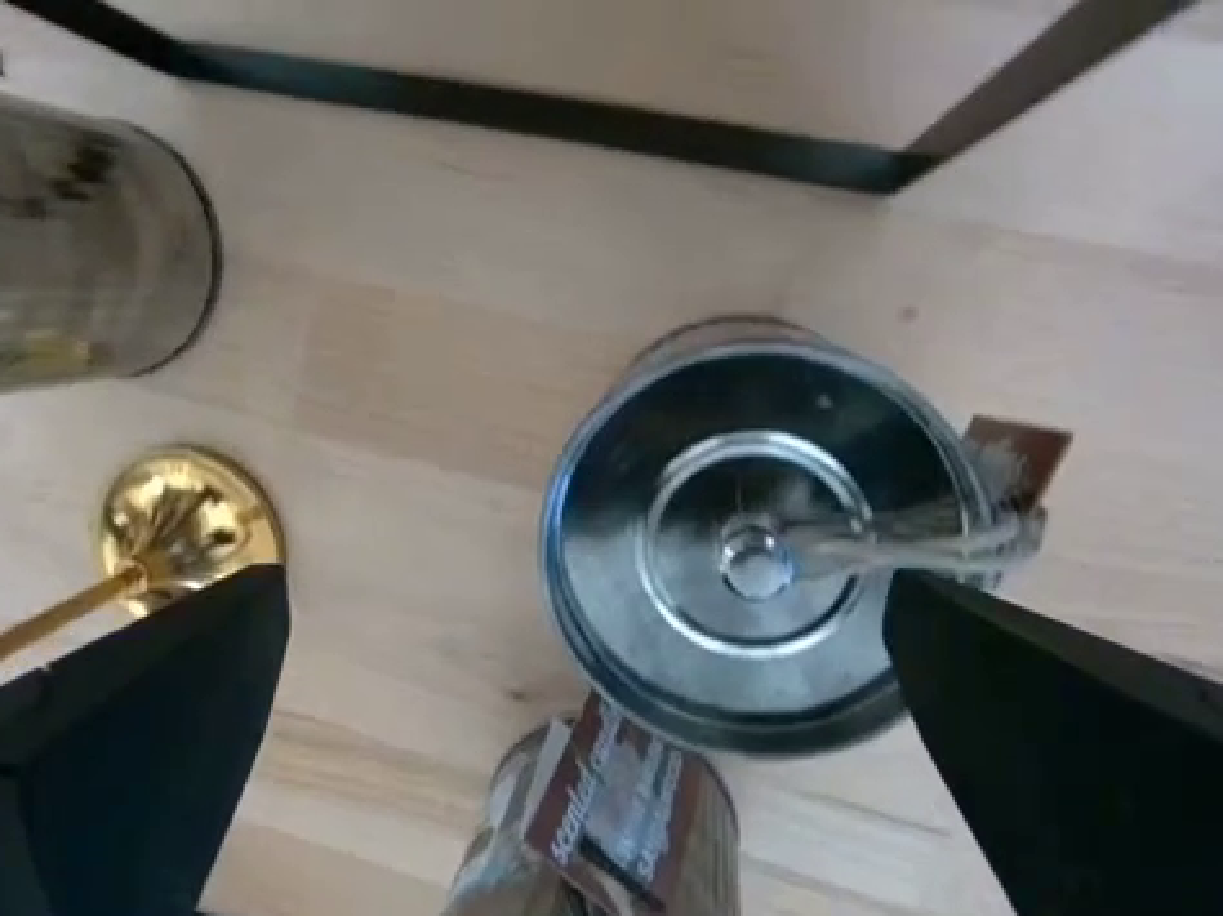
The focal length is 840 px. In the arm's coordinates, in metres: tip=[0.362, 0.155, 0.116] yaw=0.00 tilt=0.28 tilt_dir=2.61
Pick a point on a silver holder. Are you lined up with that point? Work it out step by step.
Silver holder: at (767, 553)
Going straight down, the gripper lands at: (632, 514)
Error right in the picture ≈ 0.023 m
Error up in the picture ≈ -0.005 m
Picture right, in the arm's axes = (cos(yaw), sin(yaw)) = (cos(0.00), sin(0.00)) = (1.000, 0.000)
Picture up, in the arm's axes = (-sin(yaw), cos(yaw)) = (0.000, 1.000)
Move = error right × picture right + error up × picture up = 0.023 × (1.000, 0.000) + (-0.005) × (0.000, 1.000) = (0.023, -0.005) m
New position = tip + move = (0.362, 0.155) + (0.023, -0.005) = (0.385, 0.150) m
Length of the move = √(0.023² + (-0.005)²) = 0.024 m
Lined up (within 0.02 m)? 0.024 ≥ 0.02, so no
